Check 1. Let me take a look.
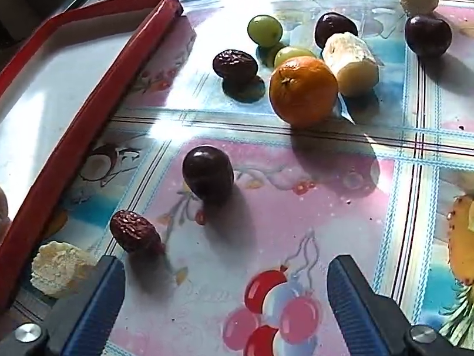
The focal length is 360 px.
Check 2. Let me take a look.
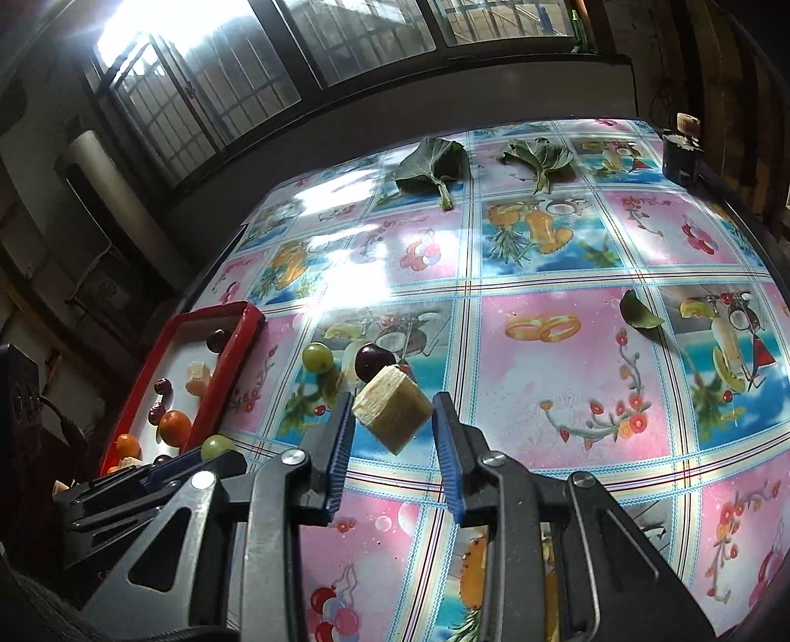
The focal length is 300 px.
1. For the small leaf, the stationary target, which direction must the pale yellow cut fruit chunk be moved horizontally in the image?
right
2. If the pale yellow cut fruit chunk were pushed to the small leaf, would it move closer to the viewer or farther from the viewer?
farther
